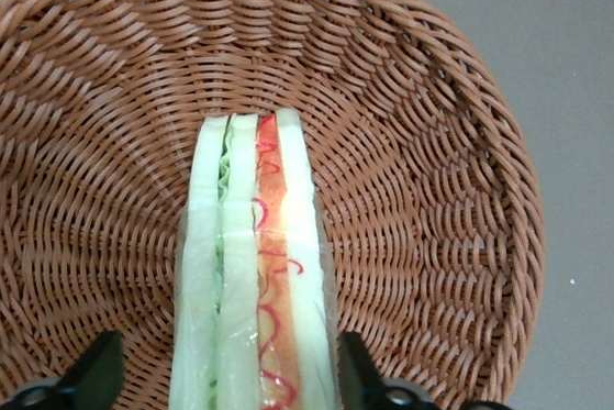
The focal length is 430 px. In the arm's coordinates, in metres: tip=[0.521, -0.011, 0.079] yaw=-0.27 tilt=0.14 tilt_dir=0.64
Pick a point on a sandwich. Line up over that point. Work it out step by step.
Sandwich: pixel (254, 300)
Where the gripper would land: (233, 343)
Offset right in the picture ≈ 0.007 m
Offset up in the picture ≈ 0.023 m
Picture right, in the arm's axes = (cos(yaw), sin(yaw)) = (cos(-0.27), sin(-0.27)) = (0.964, -0.267)
Picture up, in the arm's axes = (-sin(yaw), cos(yaw)) = (0.267, 0.964)
Move = offset right × picture right + offset up × picture up = 0.007 × (0.964, -0.267) + 0.023 × (0.267, 0.964) = (0.013, 0.020) m
Target = tip + move = (0.521, -0.011) + (0.013, 0.020) = (0.534, 0.009) m
Distance to move = √(0.013² + 0.020²) = 0.024 m
Lined up before moving (within 0.02 m)? 0.024 ≥ 0.02, so no
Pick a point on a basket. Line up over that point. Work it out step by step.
Basket: pixel (54, 190)
Where the gripper would land: (233, 343)
Offset right in the picture ≈ -0.090 m
Offset up in the picture ≈ 0.059 m
Picture right, in the arm's axes = (cos(yaw), sin(yaw)) = (cos(-0.27), sin(-0.27)) = (0.964, -0.267)
Picture up, in the arm's axes = (-sin(yaw), cos(yaw)) = (0.267, 0.964)
Move = offset right × picture right + offset up × picture up = -0.090 × (0.964, -0.267) + 0.059 × (0.267, 0.964) = (-0.071, 0.081) m
Target = tip + move = (0.521, -0.011) + (-0.071, 0.081) = (0.450, 0.070) m
Distance to move = √((-0.071)² + 0.081²) = 0.108 m
Lined up before moving (within 0.02 m)? 0.108 ≥ 0.02, so no
